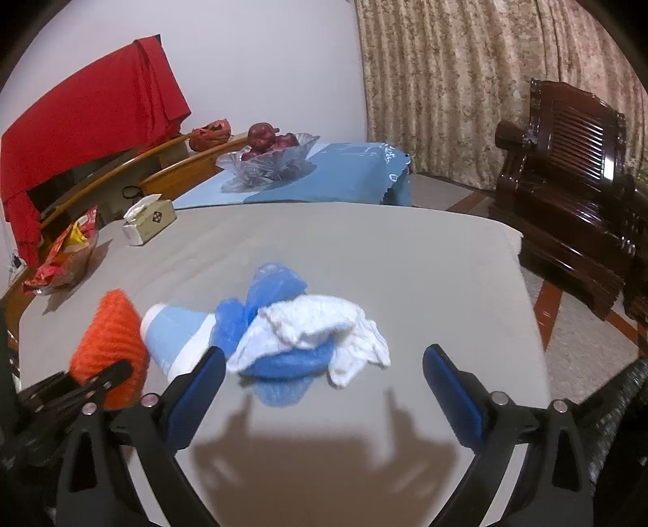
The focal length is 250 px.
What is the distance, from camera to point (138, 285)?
0.32m

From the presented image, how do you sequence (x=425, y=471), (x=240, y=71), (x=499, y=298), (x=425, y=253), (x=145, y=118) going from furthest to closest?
(x=240, y=71) → (x=145, y=118) → (x=425, y=253) → (x=499, y=298) → (x=425, y=471)

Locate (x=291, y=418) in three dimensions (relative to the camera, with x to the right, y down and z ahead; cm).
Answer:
(-2.3, 10.0, 15.4)

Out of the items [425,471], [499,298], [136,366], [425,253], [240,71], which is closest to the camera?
[425,471]

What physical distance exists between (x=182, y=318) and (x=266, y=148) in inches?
18.87

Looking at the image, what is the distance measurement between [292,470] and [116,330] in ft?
0.60

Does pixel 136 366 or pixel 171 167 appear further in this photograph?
pixel 171 167

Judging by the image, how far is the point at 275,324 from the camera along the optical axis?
158 mm

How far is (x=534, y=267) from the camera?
0.88 meters

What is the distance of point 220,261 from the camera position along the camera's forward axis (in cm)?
32.4

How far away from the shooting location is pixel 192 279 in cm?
30.2

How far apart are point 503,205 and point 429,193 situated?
0.81 metres

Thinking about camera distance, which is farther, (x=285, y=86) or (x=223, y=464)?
(x=285, y=86)

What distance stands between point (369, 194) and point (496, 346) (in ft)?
1.47

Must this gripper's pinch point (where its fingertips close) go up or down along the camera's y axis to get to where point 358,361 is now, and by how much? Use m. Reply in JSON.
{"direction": "down", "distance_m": 0.026}

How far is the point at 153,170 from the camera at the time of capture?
1078 mm

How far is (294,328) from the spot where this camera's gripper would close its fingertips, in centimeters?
3.1

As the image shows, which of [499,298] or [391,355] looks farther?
[499,298]

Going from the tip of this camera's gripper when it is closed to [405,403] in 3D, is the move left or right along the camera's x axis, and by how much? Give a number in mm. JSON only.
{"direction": "right", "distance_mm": 55}

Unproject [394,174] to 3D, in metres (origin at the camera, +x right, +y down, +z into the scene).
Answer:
(0.237, -0.345, 0.767)

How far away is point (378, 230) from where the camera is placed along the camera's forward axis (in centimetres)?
32.6

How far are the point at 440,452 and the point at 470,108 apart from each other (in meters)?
2.10

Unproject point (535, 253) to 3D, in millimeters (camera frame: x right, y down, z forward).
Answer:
(942, -105, 812)

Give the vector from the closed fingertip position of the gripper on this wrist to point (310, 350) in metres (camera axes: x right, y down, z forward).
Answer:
(-0.011, 0.012, 0.032)

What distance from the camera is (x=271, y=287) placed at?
20.9cm

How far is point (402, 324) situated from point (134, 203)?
1639mm

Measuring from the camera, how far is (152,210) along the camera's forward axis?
449 mm
